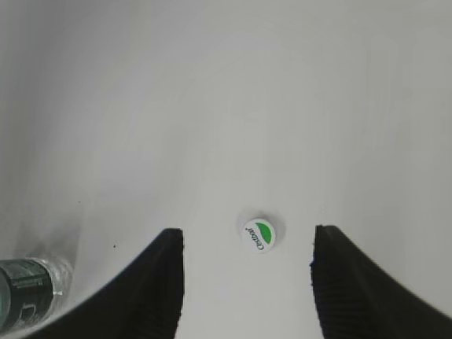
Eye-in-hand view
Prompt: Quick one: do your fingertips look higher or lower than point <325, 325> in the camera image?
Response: In the camera image, the fingertips appear higher than point <325, 325>.

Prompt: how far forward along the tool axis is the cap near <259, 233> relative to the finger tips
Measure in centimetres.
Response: Looks like 18.6 centimetres.

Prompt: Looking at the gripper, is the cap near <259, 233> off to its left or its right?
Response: Hmm, right.

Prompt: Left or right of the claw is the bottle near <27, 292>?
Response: Going by the photo, left.

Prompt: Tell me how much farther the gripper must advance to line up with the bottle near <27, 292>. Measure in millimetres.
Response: 135 millimetres from the fingertips.

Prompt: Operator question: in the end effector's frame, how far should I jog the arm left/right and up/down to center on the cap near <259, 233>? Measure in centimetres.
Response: Aligning the claw with the cap near <259, 233> in the gripper frame takes 1.1 centimetres to the right and 11.4 centimetres down.

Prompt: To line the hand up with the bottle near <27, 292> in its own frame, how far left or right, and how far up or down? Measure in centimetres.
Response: Move the gripper 16.6 centimetres to the left and 13.0 centimetres down.

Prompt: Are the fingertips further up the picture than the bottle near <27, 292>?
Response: Yes.

